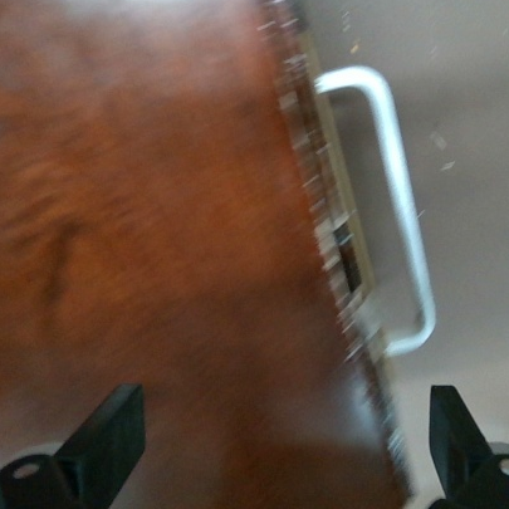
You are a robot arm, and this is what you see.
### Would the handle @ (404, 207) remain out ahead of the end effector after it moves 16 inches forward?
[A] Yes [B] No
[B] No

### Compute the up-down displacement of the handle @ (404, 207) from the gripper's pointing axis in the end effector's frame.
[A] up: 1.7 inches [B] down: 1.7 inches
[A] up: 1.7 inches

### Which way is the handle @ (404, 207), left or right of the gripper jaws?
[A] left [B] right
[B] right

